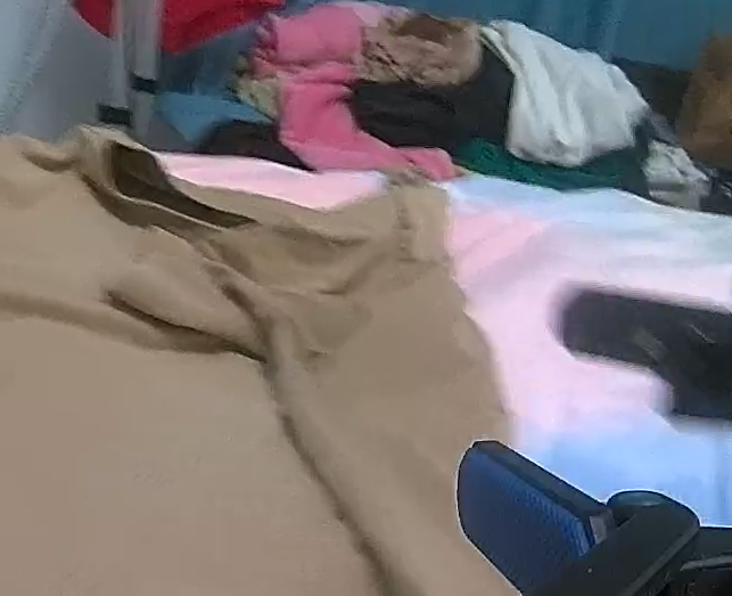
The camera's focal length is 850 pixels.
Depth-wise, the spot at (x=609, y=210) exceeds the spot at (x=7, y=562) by 469 mm.
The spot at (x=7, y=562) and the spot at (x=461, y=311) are 313 mm apart.
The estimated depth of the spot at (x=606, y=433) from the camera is 491 mm.
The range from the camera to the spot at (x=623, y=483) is 453 mm.
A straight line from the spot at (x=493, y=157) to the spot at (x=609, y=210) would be 625 mm long.
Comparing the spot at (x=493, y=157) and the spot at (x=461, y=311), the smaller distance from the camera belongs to the spot at (x=461, y=311).
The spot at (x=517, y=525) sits 122 mm from the camera.
